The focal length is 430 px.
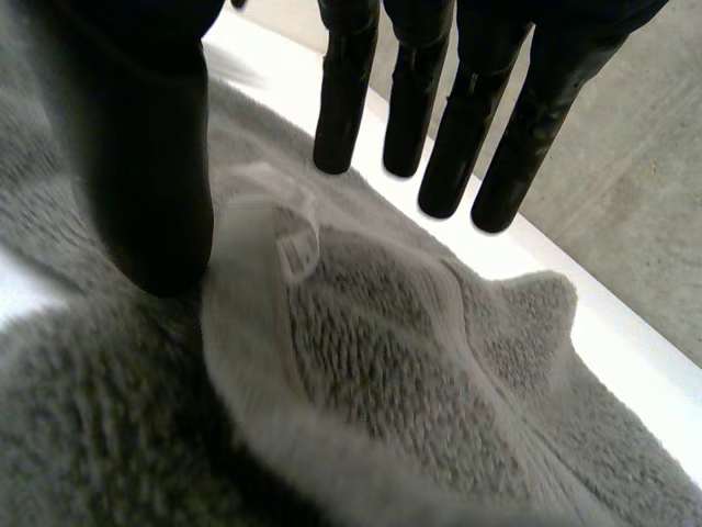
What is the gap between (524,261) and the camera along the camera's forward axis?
0.476 m

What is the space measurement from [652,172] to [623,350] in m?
0.250

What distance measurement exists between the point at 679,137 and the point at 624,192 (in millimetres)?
83

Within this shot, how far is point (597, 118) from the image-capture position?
22.57 inches

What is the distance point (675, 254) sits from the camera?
522mm

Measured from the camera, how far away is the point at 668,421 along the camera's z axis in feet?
1.183

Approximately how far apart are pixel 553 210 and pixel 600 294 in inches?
5.60

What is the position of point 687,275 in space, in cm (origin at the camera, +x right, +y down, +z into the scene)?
(40.9, 1.8, 51.5)

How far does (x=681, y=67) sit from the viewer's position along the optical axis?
51.3cm

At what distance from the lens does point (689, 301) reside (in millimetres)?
514

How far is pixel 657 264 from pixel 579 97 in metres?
0.244

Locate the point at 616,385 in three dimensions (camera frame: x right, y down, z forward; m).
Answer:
(0.228, 0.106, 0.362)

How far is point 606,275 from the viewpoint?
1.877 feet

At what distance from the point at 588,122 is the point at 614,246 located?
17.1cm

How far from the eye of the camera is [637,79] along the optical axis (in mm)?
543

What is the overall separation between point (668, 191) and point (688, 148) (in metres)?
0.053

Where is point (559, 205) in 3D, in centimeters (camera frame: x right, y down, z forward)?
(30.0, -7.6, 60.7)

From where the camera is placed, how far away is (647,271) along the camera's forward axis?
1.774 feet
